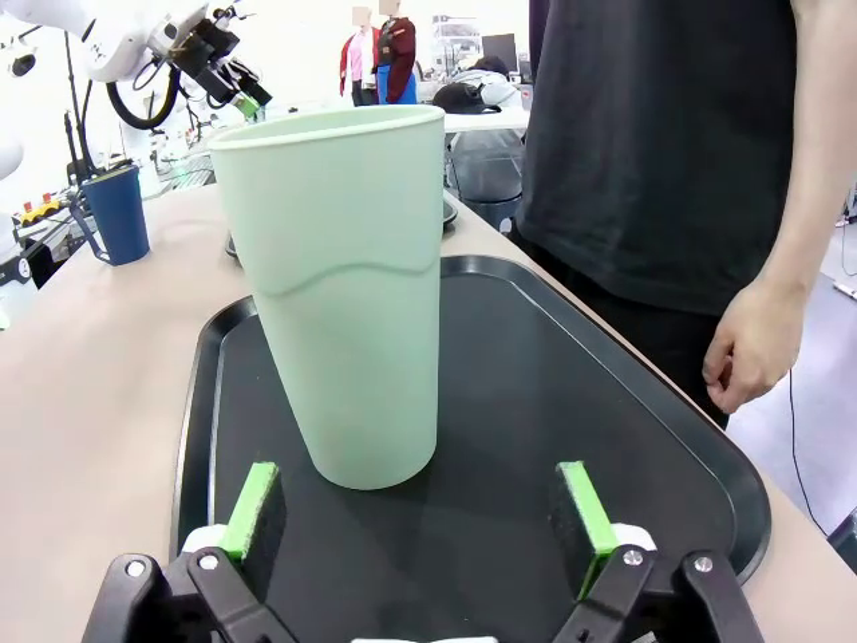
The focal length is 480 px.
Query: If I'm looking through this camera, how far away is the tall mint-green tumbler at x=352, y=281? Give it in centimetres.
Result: 16.0 centimetres
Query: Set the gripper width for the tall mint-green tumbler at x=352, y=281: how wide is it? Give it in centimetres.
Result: 7.1 centimetres
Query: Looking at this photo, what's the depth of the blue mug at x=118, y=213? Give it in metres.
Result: 0.503 metres
